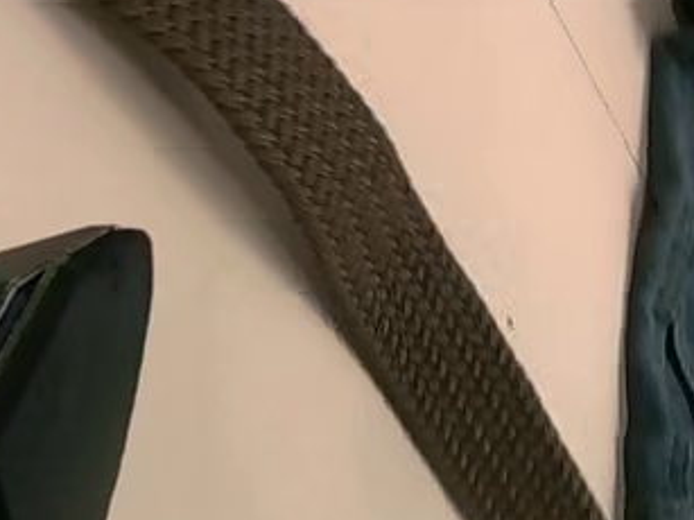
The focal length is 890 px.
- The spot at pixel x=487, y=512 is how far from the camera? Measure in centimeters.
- 18.0 cm.
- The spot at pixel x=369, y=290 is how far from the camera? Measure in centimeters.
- 16.4 cm.
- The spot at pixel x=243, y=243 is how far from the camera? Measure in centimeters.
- 15.4 cm.
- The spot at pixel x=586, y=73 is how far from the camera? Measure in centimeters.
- 27.8 cm.
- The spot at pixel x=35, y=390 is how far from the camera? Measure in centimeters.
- 6.7 cm.
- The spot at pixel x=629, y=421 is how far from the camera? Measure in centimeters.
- 23.7 cm.
